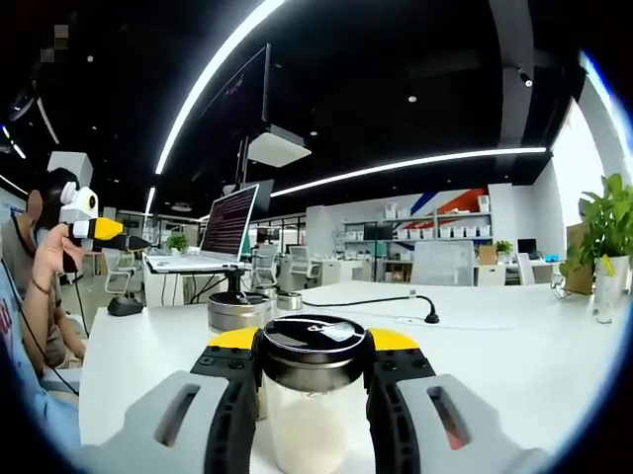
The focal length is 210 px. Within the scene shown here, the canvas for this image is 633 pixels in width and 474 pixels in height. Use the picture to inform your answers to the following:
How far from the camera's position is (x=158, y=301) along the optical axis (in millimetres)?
1441

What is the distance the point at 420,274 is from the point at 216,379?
1.44m

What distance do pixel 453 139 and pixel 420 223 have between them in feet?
7.82

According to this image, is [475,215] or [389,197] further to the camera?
[389,197]

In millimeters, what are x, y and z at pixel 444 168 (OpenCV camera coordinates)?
(2934, -1544, 3883)

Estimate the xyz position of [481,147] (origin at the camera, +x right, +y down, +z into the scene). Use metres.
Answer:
(2.992, -1.602, 2.603)

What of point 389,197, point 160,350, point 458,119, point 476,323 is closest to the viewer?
point 160,350

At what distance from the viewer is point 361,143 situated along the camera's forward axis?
333.4cm

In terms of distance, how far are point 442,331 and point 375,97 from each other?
106.83 inches

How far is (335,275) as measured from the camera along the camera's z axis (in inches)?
137.12

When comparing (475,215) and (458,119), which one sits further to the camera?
(475,215)

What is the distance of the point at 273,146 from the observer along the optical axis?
3003 mm

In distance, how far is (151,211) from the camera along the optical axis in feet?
13.74

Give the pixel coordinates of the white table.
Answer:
(514, 355)

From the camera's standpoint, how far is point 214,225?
747 mm

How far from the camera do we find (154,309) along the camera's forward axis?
38.1cm

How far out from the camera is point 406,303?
0.61 metres

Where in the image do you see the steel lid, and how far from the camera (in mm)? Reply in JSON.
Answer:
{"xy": [313, 389], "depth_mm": 76}

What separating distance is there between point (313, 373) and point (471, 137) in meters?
3.91
